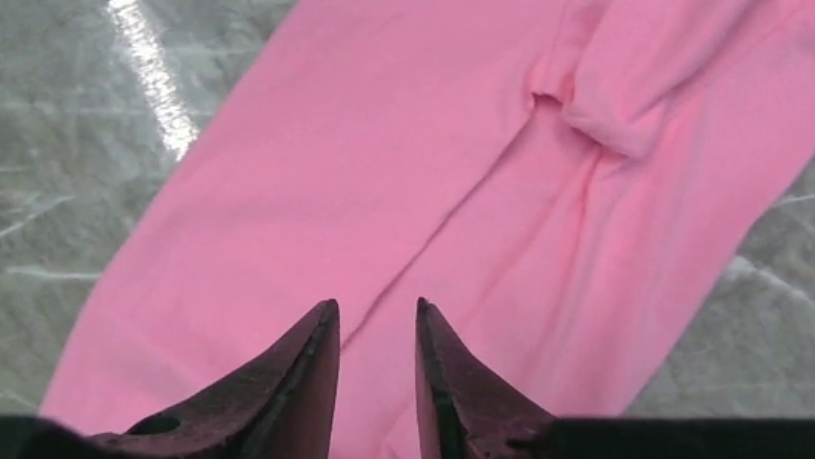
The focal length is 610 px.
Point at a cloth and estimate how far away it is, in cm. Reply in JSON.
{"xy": [540, 91], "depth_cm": 28.1}
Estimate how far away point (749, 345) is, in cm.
29.6
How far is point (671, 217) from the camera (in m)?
0.290
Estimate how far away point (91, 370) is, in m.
0.298
